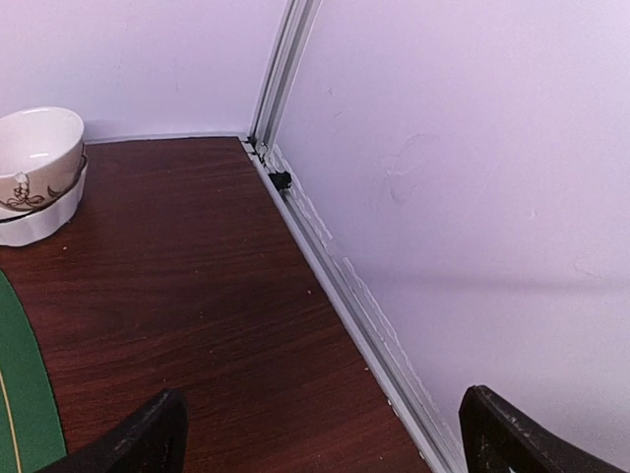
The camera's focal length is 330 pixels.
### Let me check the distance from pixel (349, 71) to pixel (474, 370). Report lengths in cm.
My estimate is 31.0 cm.

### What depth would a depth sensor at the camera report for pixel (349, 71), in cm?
Maybe 32.5 cm.

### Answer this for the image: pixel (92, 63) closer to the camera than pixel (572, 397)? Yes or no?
no

